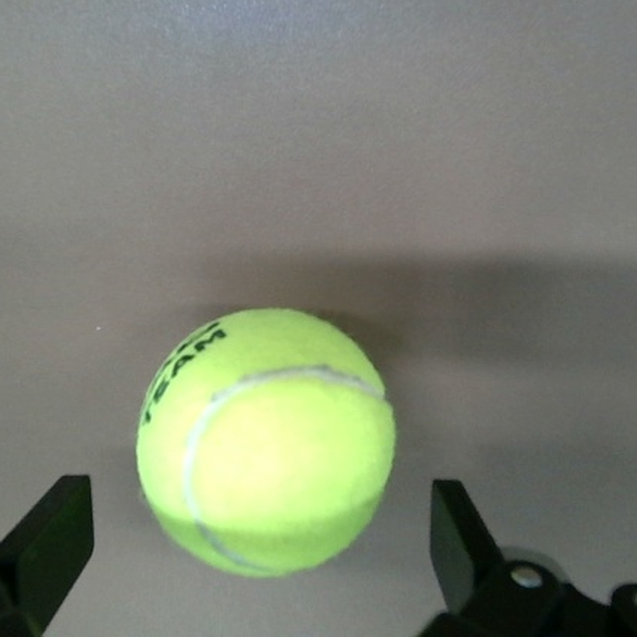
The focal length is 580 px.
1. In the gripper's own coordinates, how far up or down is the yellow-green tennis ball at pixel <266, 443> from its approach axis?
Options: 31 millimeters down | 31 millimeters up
31 millimeters up
